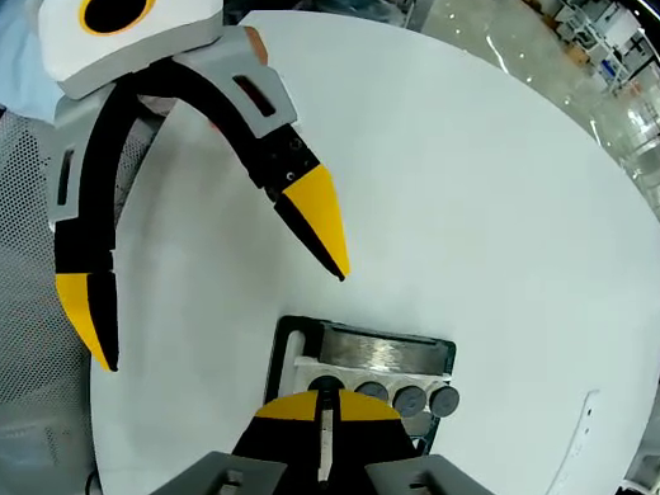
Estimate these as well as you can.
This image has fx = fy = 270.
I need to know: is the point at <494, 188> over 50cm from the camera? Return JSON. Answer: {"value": false}
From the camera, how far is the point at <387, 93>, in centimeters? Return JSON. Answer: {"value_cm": 24}
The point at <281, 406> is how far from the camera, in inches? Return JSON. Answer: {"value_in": 3}
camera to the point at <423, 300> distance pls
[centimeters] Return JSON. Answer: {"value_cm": 20}
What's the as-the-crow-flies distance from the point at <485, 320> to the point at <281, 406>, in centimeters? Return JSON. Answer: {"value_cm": 19}
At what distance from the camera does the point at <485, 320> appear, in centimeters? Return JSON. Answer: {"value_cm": 20}
